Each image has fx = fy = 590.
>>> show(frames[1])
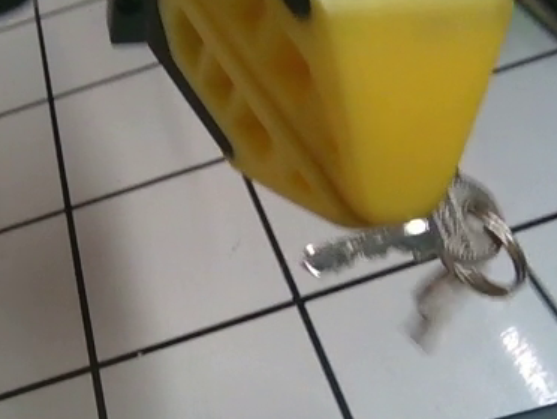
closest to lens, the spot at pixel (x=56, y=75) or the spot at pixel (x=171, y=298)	the spot at pixel (x=171, y=298)
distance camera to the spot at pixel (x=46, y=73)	40.0cm
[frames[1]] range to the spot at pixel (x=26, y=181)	33.8cm
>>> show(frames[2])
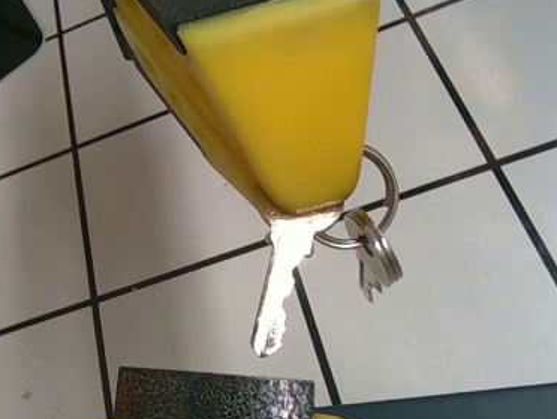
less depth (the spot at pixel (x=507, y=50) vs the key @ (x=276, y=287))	the key @ (x=276, y=287)
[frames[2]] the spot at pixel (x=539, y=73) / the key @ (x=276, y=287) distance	24.4cm
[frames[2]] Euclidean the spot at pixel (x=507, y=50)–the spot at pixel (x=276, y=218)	24.1cm
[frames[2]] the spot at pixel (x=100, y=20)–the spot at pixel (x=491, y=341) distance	30.3cm
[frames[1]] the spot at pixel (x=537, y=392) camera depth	24.7cm
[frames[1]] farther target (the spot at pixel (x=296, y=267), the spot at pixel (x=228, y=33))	the spot at pixel (x=296, y=267)
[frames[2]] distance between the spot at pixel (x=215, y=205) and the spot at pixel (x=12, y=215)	12.2cm
